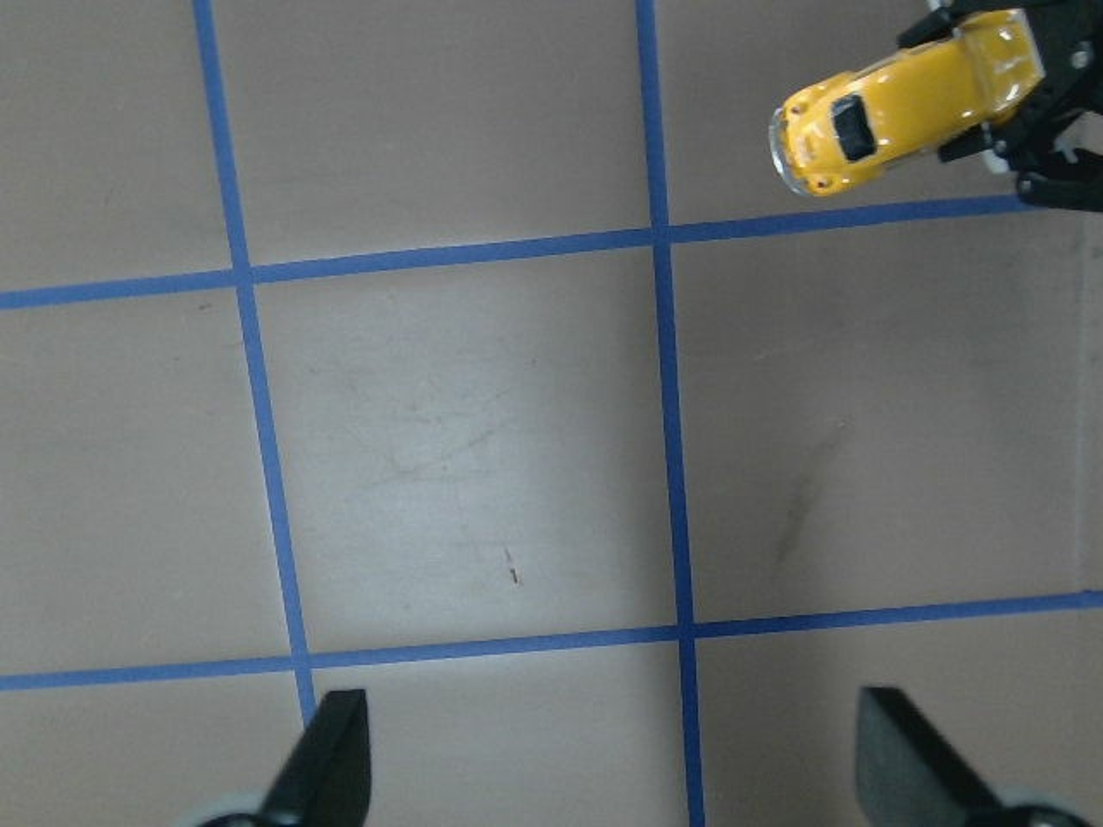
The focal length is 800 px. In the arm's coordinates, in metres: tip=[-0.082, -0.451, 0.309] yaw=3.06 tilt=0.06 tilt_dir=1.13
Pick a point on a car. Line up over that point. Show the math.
Car: pixel (852, 124)
Spot straight below the gripper: (588, 425)
Error right in the image ≈ 0.102 m
Error up in the image ≈ 0.144 m
Image right, in the arm's axes = (cos(yaw), sin(yaw)) = (cos(3.06), sin(3.06)) = (-0.997, 0.082)
Image up, in the arm's axes = (-sin(yaw), cos(yaw)) = (-0.082, -0.997)
Move = error right × image right + error up × image up = 0.102 × (-0.997, 0.082) + 0.144 × (-0.082, -0.997) = (-0.114, -0.135) m
Goal = tip + move = (-0.082, -0.451) + (-0.114, -0.135) = (-0.196, -0.586) m
Distance to move = √((-0.114)² + (-0.135)²) = 0.177 m
Lined up before the move (within 0.02 m)? 0.177 ≥ 0.02, so no
